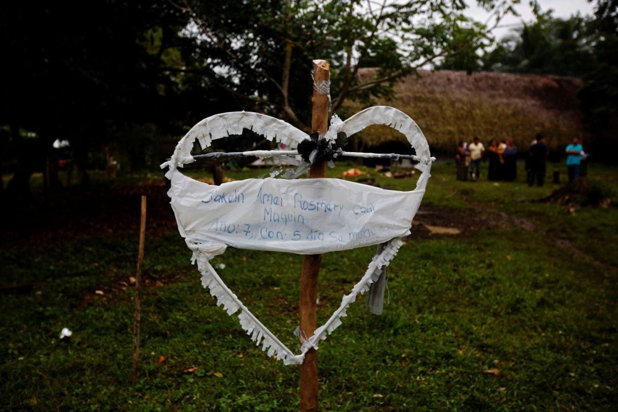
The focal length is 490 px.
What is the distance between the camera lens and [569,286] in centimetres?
598

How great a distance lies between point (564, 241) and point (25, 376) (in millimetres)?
7872

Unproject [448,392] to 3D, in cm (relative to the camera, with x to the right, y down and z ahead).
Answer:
(108, 145, 380)

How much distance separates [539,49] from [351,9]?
28815mm

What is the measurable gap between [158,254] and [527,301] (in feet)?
15.5

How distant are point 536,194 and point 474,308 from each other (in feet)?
27.9

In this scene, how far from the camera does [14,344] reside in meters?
4.26

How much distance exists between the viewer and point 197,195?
2.39 m

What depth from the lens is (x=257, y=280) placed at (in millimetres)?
5910

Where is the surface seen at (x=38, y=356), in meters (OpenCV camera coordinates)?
(-2.28, 1.26, 4.11)

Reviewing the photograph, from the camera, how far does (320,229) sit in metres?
2.50

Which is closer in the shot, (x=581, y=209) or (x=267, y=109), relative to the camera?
(x=267, y=109)

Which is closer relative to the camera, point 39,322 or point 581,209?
point 39,322

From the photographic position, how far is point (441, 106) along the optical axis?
20.4 meters

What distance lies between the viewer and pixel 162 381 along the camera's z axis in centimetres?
384

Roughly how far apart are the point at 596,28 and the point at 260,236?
742 inches

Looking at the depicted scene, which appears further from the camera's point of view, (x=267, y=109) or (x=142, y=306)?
(x=267, y=109)

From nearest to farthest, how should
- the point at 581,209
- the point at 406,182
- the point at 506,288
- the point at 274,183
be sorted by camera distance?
the point at 274,183 < the point at 506,288 < the point at 581,209 < the point at 406,182

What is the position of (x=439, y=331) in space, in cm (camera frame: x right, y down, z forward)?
(128, 122, 476)

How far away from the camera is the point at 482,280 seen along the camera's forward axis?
609 centimetres

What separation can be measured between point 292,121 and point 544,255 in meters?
4.20

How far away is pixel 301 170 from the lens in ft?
8.32

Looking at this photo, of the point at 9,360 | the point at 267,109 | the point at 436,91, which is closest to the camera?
the point at 9,360
